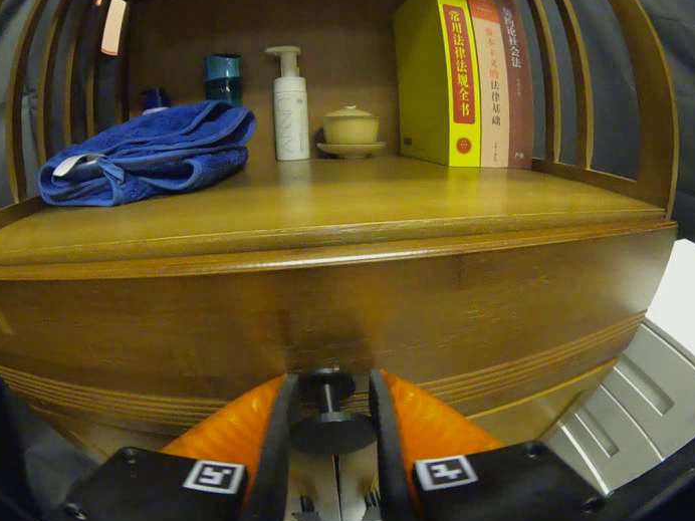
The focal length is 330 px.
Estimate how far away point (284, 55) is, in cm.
37.8
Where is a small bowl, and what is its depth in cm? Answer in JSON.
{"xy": [348, 124], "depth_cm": 38.7}
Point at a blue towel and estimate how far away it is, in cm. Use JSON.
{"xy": [178, 148], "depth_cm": 22.0}
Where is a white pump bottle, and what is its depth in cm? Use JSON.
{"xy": [289, 84], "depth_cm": 38.9}
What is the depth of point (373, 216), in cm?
14.3
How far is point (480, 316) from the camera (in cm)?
14.8
